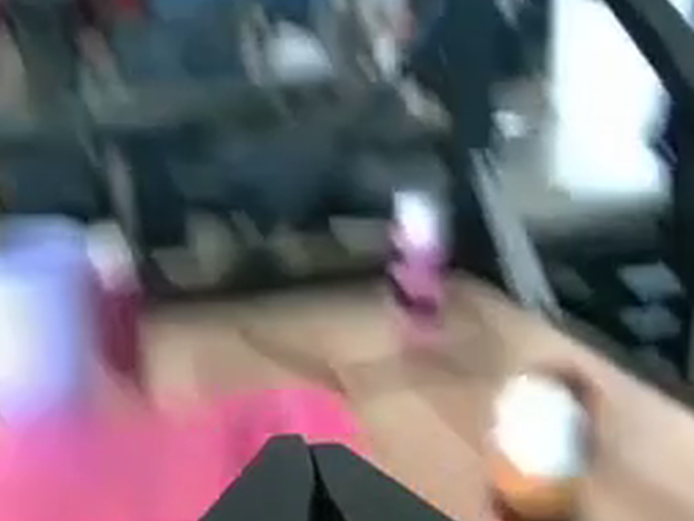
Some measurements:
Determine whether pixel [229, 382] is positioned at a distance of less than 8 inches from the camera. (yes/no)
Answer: No
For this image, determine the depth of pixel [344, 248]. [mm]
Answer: Approximately 693 millimeters.
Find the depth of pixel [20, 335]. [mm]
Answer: It's roughly 456 millimeters from the lens.
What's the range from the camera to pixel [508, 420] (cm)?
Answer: It's about 35.6 centimeters away.
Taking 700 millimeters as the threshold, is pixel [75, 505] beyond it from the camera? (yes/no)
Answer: No
